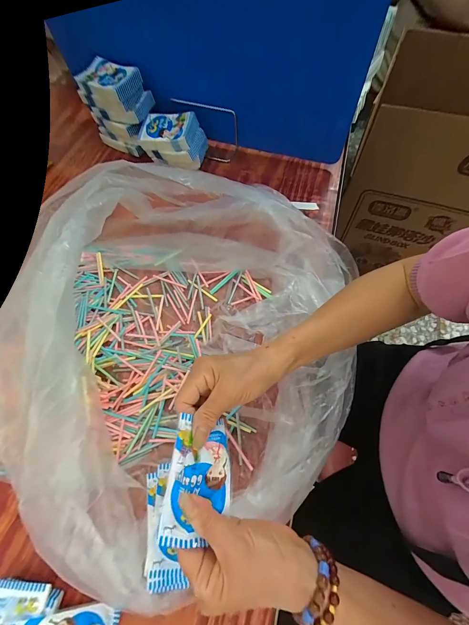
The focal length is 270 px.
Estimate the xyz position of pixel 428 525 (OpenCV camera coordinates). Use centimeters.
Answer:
(20.7, 22.6, 28.8)

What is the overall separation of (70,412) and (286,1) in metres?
0.430

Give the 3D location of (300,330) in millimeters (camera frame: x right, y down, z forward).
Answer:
(74, 20, 302)

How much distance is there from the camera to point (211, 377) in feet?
0.882

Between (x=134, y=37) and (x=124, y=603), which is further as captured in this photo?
(x=134, y=37)

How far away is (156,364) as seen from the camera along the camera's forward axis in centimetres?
39.7

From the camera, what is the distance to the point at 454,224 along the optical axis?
72.9cm

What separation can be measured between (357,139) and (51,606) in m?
1.835

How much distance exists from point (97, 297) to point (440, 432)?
0.489 m

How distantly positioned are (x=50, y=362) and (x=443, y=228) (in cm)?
94.4

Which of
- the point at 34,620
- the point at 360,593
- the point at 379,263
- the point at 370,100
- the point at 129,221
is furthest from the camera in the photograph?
the point at 379,263

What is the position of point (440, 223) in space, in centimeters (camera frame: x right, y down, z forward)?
(56.2, -24.3, 74.0)

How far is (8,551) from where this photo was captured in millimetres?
324

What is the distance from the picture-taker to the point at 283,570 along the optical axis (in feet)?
0.692

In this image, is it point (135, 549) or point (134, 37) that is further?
point (134, 37)

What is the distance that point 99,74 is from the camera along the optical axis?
20.00 inches

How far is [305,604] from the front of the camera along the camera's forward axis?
0.208m

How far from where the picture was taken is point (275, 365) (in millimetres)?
281

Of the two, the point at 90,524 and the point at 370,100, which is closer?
the point at 90,524

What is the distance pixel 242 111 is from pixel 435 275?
0.453 metres

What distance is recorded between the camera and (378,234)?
0.856m

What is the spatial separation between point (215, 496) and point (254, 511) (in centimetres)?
10.4

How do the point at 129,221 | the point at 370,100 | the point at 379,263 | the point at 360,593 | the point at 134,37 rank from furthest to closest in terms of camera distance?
the point at 379,263, the point at 370,100, the point at 134,37, the point at 129,221, the point at 360,593
